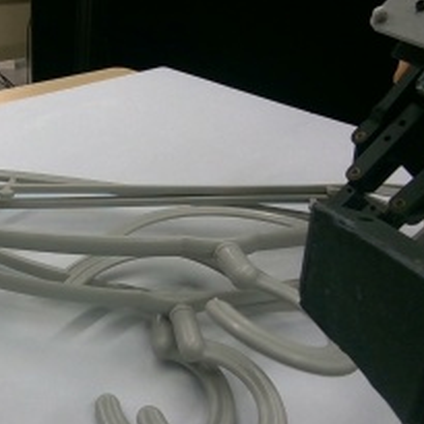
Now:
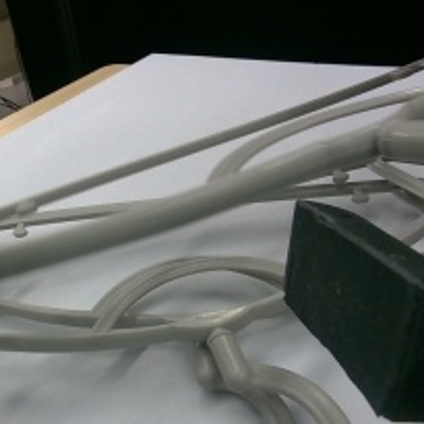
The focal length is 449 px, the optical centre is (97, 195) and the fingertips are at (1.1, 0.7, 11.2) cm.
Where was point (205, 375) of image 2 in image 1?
[161, 344]
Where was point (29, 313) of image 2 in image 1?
[6, 258]
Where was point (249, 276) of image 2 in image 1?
[212, 267]
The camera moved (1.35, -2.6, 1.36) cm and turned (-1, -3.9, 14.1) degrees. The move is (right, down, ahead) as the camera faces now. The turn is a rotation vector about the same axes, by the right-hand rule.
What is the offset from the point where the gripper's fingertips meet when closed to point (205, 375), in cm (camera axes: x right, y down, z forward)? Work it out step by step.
Same point in image 1: (161, 344)
Lens distortion: small
With the camera's turn undone = (161, 344) rotated by (1, 3.9, -14.1) degrees = (226, 314)
Parallax in y = 314 - 375 = -61 px
Pixels from centre = 314 - 195 = 119 px
Depth = (focal length · move down - pixels from centre · move ahead) / parallax = (449 · (-2.6) - 119 · 1.36) / (-61) = (-1167.4 - 161.84) / (-61) = -1329.24 / (-61) = 21.8 cm
Right of the camera = (x - centre x) · depth / focal length = (205 - 97) · 21.8 / 449 = 5.2 cm
Down from the camera = (y - centre y) · depth / focal length = (375 - 195) · 21.8 / 449 = 8.7 cm
From the fingertips = (right, down, depth) - fingertips = (5.2, 8.7, 21.8) - (1.1, 0.7, 11.2) = (4.1, 8.0, 10.6) cm
If I closed now, would that point be between the fingertips? no
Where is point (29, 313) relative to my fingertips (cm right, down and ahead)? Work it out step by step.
Same point in image 1: (6, 258)
Lens distortion: small
With the camera's turn undone = (6, 258) rotated by (1, 3.9, -14.1) degrees = (54, 266)
Parallax in y = 266 - 313 = -47 px
Pixels from centre = 266 - 195 = 71 px
Depth = (focal length · move down - pixels from centre · move ahead) / parallax = (449 · (-2.6) - 71 · 1.36) / (-47) = (-1167.4 - 96.56) / (-47) = -1263.96 / (-47) = 26.9 cm
Right of the camera = (x - centre x) · depth / focal length = (29 - 97) · 26.9 / 449 = -4.1 cm
Down from the camera = (y - centre y) · depth / focal length = (313 - 195) · 26.9 / 449 = 7.1 cm
From the fingertips = (right, down, depth) - fingertips = (-4.1, 7.1, 26.9) - (1.1, 0.7, 11.2) = (-5.2, 6.4, 15.7) cm
If I closed now, would that point be between the fingertips? no
